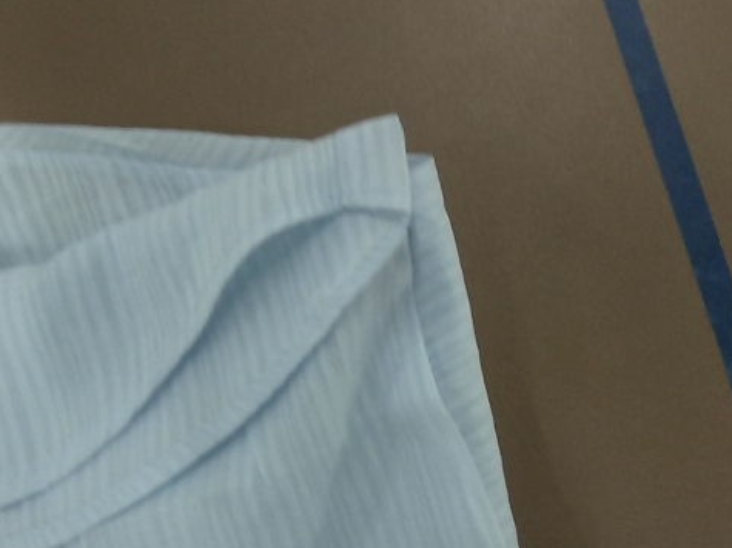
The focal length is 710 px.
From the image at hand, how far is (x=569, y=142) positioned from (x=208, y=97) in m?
0.121

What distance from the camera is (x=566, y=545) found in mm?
210

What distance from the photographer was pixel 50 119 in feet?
0.836

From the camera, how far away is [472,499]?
19.9cm

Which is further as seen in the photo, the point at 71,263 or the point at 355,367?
the point at 71,263

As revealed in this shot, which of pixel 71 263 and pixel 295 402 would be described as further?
pixel 71 263

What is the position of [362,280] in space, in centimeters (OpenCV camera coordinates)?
(-0.1, 0.2, 21.5)

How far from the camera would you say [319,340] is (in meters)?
0.223

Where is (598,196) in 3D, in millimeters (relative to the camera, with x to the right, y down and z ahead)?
(72, -24, 218)

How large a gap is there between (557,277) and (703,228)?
0.046m

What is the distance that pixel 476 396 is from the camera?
206mm

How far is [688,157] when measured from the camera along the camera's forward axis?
0.214 m

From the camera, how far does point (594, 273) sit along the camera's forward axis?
0.216m

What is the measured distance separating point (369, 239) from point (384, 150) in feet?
0.095

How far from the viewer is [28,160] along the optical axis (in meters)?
0.252

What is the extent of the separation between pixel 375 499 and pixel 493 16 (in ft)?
0.516

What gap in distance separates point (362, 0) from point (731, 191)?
13.3cm

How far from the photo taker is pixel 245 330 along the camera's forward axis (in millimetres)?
231

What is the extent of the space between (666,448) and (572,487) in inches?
1.17

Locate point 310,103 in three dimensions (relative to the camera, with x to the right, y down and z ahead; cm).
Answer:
(-1.9, -5.7, 23.8)
